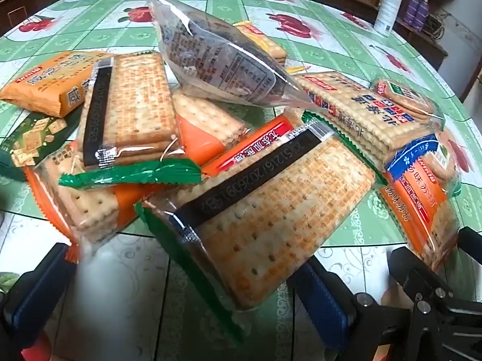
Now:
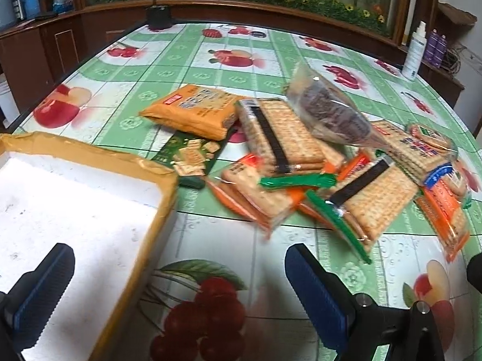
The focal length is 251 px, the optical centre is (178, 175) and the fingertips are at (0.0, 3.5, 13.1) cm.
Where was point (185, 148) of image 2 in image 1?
[29, 131]
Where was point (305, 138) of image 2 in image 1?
[156, 101]
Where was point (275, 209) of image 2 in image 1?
[85, 215]
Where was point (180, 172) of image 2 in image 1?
[15, 162]
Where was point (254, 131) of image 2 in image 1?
[85, 102]
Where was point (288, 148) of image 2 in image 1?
[115, 123]
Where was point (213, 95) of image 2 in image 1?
[79, 60]
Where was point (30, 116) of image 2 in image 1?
out of view
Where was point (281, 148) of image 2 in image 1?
[104, 124]
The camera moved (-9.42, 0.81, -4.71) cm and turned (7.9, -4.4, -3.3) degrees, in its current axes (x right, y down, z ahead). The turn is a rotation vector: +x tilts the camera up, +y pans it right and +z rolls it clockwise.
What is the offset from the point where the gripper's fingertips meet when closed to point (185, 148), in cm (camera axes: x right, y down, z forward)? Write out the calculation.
In image 1: (29, 131)
Lens distortion: too large to triangulate
Depth ≈ 20.6 cm
Right of the camera = (x - centre x) × depth / focal length = (185 - 178) × 20.6 / 251 = 0.6 cm
Down from the camera = (y - centre y) × depth / focal length = (148 - 175) × 20.6 / 251 = -2.2 cm
Offset = (right, down, depth) - fingertips = (0.6, -2.2, 20.6) - (0.0, 3.5, 13.1) = (0.6, -5.7, 7.5) cm
Between the fingers? no
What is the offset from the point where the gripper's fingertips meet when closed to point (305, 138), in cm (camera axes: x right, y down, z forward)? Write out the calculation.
In image 1: (156, 101)
Lens distortion: too large to triangulate
Depth ≈ 16.7 cm
Right of the camera ≈ 9.4 cm
Down from the camera ≈ -2.8 cm
Offset = (right, down, depth) - fingertips = (9.4, -2.8, 16.7) - (0.0, 3.5, 13.1) = (9.4, -6.3, 3.6) cm
Between the fingers? no
